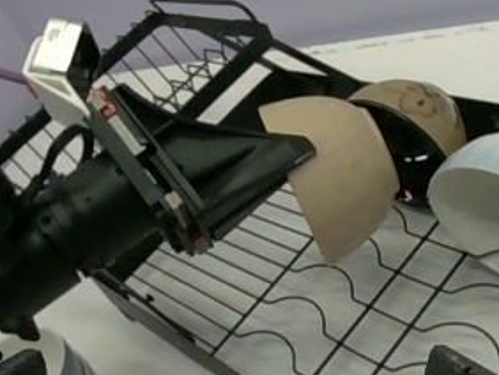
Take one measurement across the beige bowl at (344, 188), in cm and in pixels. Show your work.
Real size ≈ 9.2 cm
Edges: (309, 98), (369, 235)
Size in pixels = √((369 − 309)² + (235 − 98)²) = 150 px
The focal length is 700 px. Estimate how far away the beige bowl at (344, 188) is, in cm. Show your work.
Distance = focal length × real size / size in pixels = 700 × 9.2 / 150 = 42.9 cm
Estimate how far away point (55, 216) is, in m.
0.379
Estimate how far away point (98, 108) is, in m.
0.383
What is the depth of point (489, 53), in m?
0.673
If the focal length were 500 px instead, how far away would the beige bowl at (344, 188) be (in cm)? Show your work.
Distance = focal length × real size / size in pixels = 500 × 9.2 / 150 = 30.7 cm
